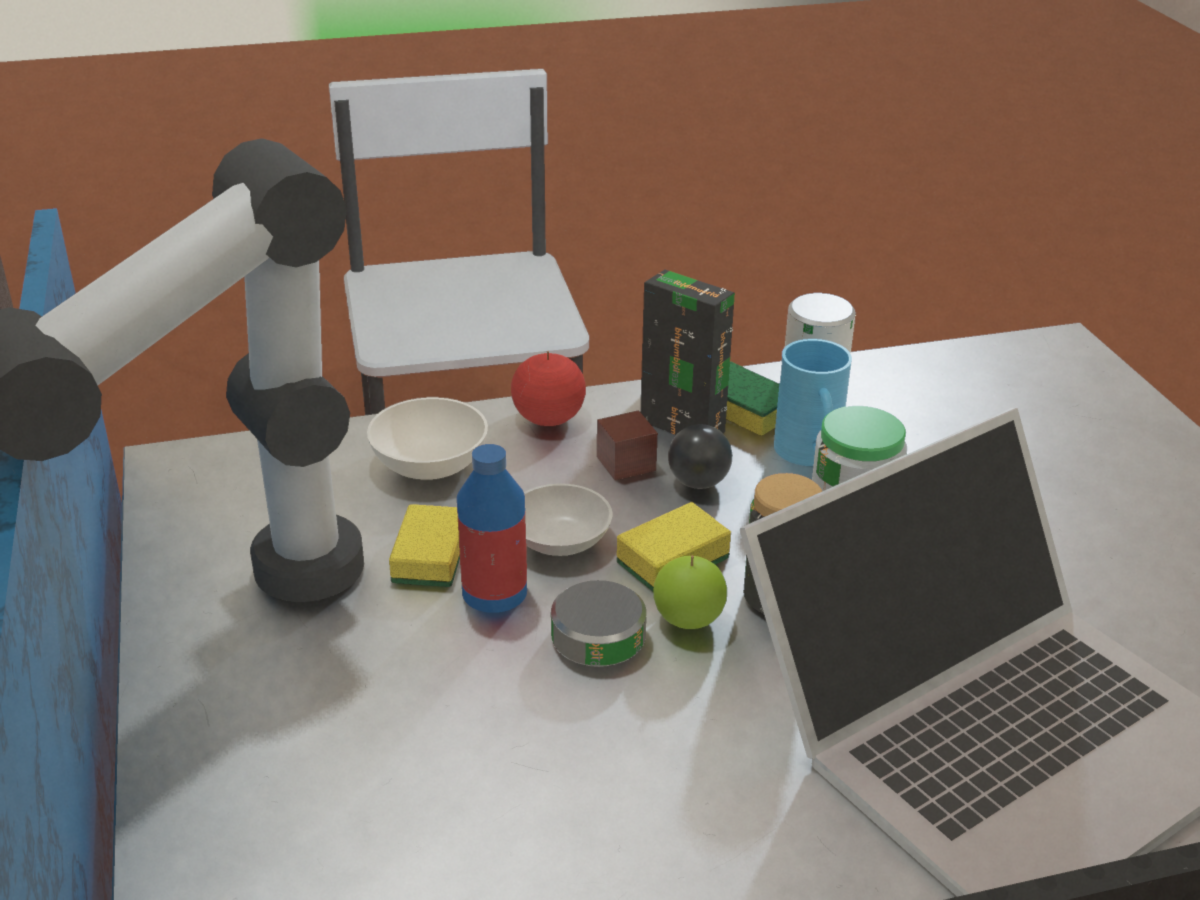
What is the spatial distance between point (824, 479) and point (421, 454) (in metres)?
0.433

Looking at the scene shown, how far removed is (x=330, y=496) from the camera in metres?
1.286

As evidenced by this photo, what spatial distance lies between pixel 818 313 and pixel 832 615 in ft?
1.636

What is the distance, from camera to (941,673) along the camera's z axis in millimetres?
1200

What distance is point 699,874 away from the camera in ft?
3.428

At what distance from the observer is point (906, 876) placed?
3.429 ft

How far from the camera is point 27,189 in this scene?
4.360 m

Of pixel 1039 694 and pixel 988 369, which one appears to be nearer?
pixel 1039 694

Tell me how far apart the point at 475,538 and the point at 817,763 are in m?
0.354

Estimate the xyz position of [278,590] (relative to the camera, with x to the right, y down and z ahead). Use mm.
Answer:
(-296, 129, 1293)

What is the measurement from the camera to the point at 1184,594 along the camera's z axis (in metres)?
1.323

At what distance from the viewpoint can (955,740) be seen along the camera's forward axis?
3.753 feet

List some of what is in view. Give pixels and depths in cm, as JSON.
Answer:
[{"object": "laptop", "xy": [968, 671], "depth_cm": 121.4}, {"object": "can", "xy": [598, 623], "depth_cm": 122.7}]

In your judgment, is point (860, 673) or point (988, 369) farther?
point (988, 369)

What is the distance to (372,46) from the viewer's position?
18.236 ft

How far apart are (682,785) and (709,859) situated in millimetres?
76

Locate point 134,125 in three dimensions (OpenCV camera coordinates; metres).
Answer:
(-1.597, -1.113, 4.822)

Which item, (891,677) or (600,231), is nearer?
(891,677)
